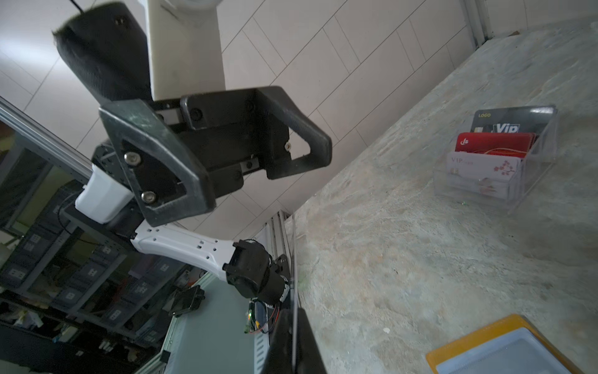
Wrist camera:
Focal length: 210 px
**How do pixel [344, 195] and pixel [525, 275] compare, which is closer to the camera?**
Pixel [525, 275] is closer to the camera.

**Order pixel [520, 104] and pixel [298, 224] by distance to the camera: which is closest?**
That's pixel [520, 104].

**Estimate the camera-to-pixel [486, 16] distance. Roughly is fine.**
Approximately 0.54m.

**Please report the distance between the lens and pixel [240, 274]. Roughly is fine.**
I'd estimate 0.38m.

